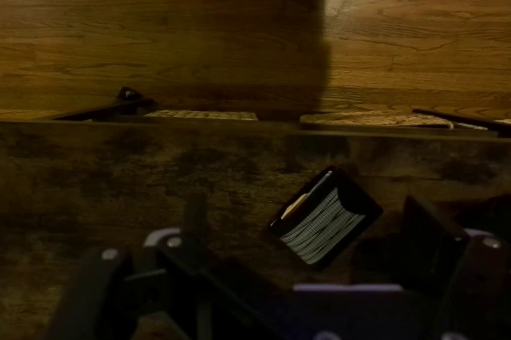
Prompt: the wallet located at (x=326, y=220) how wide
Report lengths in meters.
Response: about 0.114 meters

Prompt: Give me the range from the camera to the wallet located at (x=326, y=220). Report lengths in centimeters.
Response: about 43.4 centimeters

